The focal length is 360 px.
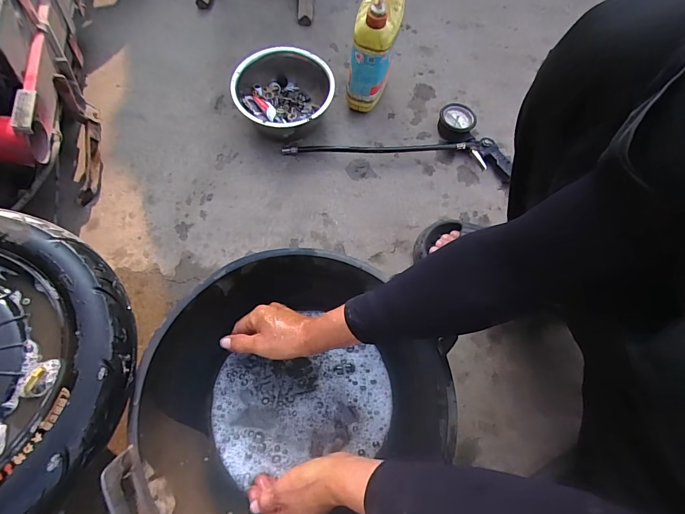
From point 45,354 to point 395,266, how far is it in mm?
490

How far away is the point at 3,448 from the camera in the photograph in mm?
349

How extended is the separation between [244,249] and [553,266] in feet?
1.563

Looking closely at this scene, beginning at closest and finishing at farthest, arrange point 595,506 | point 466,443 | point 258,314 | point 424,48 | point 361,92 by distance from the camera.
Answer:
1. point 595,506
2. point 258,314
3. point 466,443
4. point 361,92
5. point 424,48

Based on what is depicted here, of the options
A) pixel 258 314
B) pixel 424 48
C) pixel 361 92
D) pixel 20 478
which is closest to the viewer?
pixel 20 478

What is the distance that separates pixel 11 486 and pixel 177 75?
71.6cm

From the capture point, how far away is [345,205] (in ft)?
2.217

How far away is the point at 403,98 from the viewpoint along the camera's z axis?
78.1 centimetres

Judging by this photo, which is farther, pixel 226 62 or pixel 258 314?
pixel 226 62

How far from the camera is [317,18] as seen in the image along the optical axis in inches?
32.47

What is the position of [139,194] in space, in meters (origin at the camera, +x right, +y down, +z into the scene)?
(-0.365, -0.113, 0.656)

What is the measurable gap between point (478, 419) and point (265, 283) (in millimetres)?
390

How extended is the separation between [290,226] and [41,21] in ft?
1.517

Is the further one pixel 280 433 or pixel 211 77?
pixel 211 77

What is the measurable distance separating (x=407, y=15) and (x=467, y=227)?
572 mm

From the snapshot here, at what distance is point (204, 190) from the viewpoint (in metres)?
0.664

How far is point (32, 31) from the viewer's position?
508 millimetres

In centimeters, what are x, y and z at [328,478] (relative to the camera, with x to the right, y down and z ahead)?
(-1.6, 24.6, 40.6)

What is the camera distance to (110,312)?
16.19 inches

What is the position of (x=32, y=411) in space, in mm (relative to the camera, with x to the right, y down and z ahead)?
(-307, 153, 361)

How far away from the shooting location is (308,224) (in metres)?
0.659

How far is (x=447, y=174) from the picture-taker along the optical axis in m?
0.720

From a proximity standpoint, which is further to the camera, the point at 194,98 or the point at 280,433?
the point at 194,98
